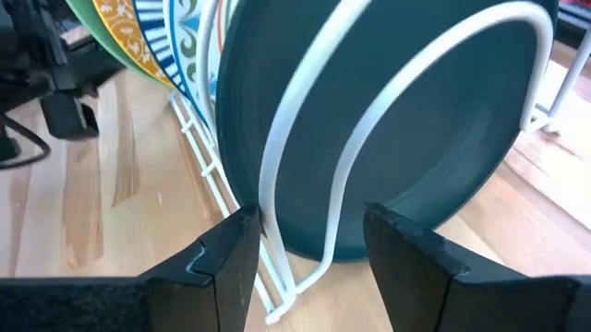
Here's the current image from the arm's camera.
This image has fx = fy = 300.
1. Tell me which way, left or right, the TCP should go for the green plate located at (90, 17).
Left.
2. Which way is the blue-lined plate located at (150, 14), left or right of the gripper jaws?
Left.
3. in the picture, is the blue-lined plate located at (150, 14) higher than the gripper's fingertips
Yes.
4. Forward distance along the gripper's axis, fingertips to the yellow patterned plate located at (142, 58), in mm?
132 millimetres.
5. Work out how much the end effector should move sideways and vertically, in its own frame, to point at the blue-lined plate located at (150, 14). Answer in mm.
107 millimetres left and 79 millimetres up.
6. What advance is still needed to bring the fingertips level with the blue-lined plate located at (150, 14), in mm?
125 millimetres.
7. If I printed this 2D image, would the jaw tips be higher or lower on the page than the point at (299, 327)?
Higher.
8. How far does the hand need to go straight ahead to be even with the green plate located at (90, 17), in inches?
4.4 inches.
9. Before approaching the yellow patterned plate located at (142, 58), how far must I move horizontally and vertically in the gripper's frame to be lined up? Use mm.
120 millimetres left and 51 millimetres up.
